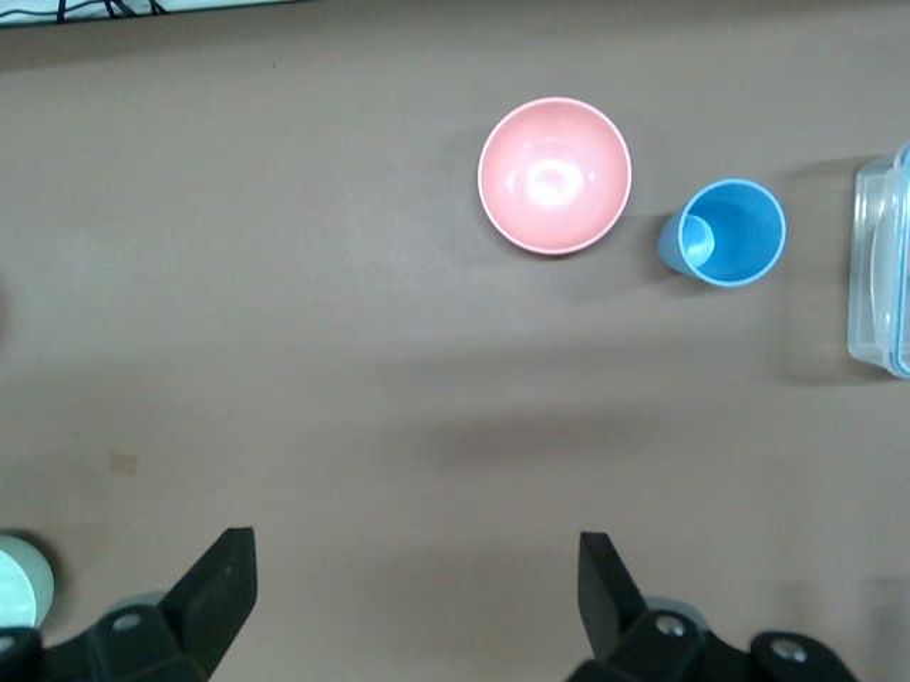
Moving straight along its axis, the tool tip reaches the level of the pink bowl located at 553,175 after 15.3 inches.
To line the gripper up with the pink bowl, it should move 4.2 inches right and 7.0 inches up.
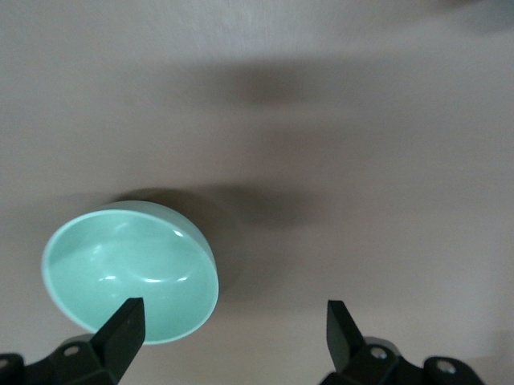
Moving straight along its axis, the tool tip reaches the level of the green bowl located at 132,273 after 5.1 inches.
